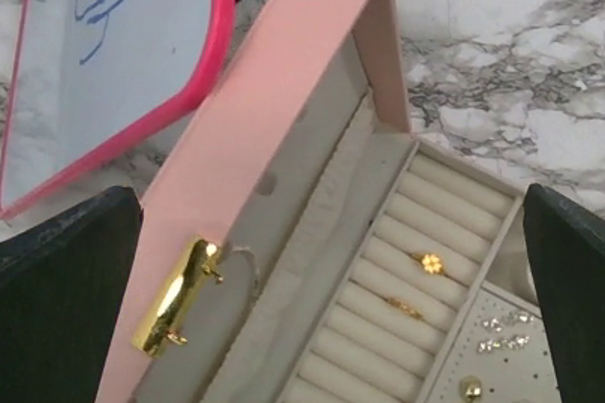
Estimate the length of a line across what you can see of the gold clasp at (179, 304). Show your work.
Actual span ≈ 3.2 cm
Edge pixels: (149, 356), (216, 244)
Span in the image = √((216 - 149)² + (356 - 244)²) = 131 px
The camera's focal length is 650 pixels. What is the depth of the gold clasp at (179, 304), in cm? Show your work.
Distance = focal length · actual span / span in the image = 650 · 3.2 / 131 = 15.9 cm
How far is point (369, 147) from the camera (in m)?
0.35
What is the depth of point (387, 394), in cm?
32.8
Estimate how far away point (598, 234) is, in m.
0.11
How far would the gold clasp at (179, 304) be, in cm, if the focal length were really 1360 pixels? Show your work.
Distance = focal length · actual span / span in the image = 1360 · 3.2 / 131 = 33.2 cm
